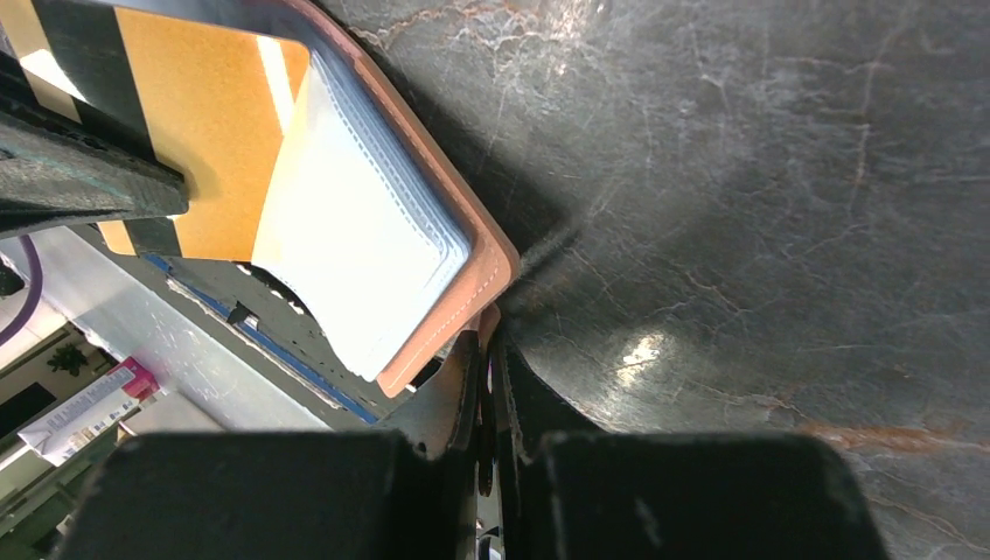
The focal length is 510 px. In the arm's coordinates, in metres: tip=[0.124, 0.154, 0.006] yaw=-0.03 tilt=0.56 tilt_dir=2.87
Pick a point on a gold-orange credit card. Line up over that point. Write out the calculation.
Gold-orange credit card: at (216, 141)
Where the gripper would land: (492, 335)
Gap right in the picture: about -0.067 m
Gap up in the picture: about 0.055 m
Picture right, in the arm's axes = (cos(yaw), sin(yaw)) = (cos(-0.03), sin(-0.03)) = (1.000, -0.030)
Picture up, in the arm's axes = (-sin(yaw), cos(yaw)) = (0.030, 1.000)
Move = gap right * picture right + gap up * picture up = -0.067 * (1.000, -0.030) + 0.055 * (0.030, 1.000) = (-0.065, 0.057) m
New position = tip + move = (0.124, 0.154) + (-0.065, 0.057) = (0.059, 0.211) m
Distance to move = sqrt((-0.065)^2 + 0.057^2) = 0.086 m
Lined up already (within 0.02 m)? 0.086 >= 0.02, so no
